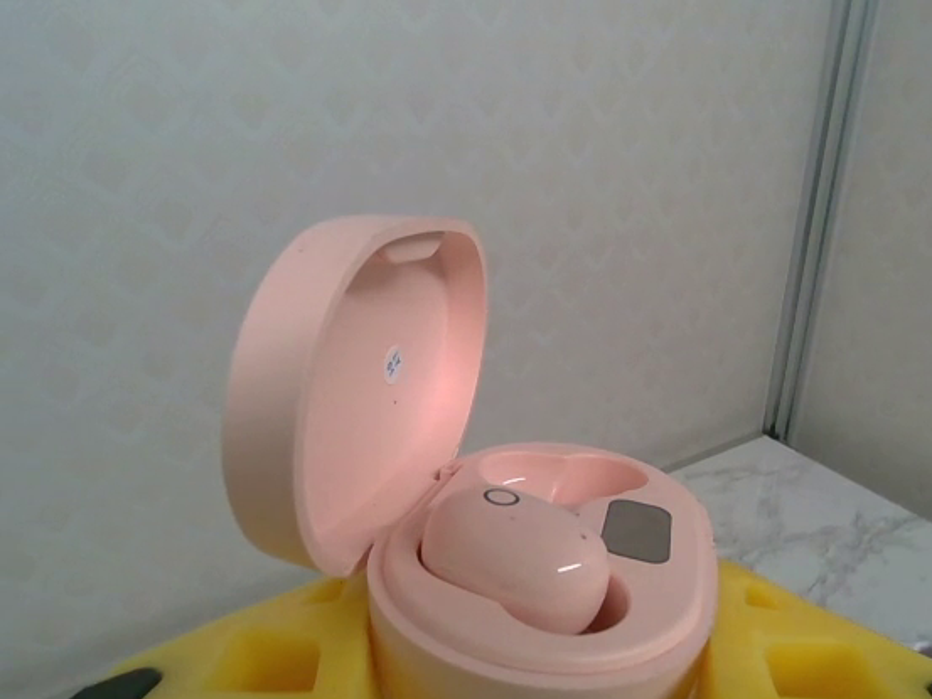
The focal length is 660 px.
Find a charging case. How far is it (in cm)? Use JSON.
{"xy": [523, 674], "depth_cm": 5.8}
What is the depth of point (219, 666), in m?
0.06
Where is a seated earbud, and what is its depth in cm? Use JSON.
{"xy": [514, 556], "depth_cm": 6.6}
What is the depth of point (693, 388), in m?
0.86
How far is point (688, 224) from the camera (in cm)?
74.2
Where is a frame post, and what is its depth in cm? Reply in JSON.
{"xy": [818, 219], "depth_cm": 83.6}
